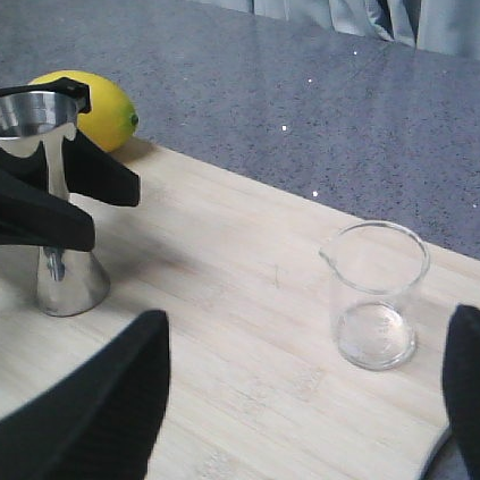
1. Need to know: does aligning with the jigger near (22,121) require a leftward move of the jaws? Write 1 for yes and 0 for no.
1
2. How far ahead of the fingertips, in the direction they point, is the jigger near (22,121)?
18.8 cm ahead.
